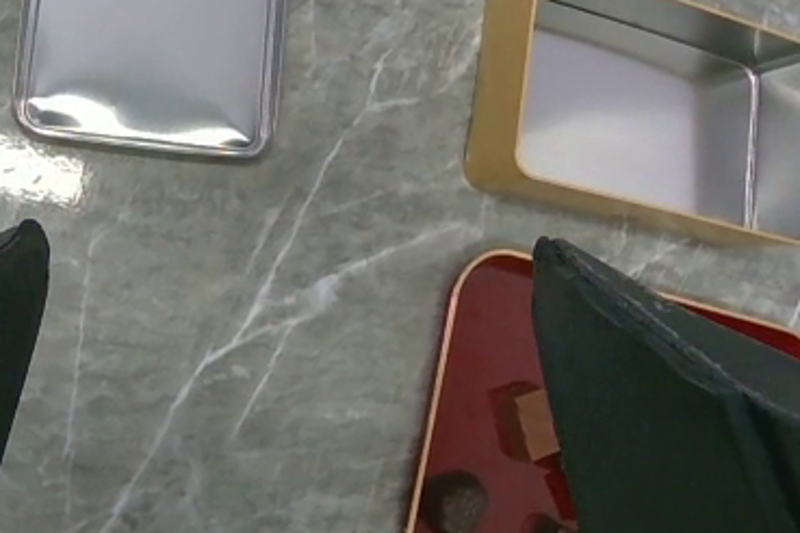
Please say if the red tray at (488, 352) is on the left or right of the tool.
Right.
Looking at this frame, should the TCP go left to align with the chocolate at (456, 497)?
No.
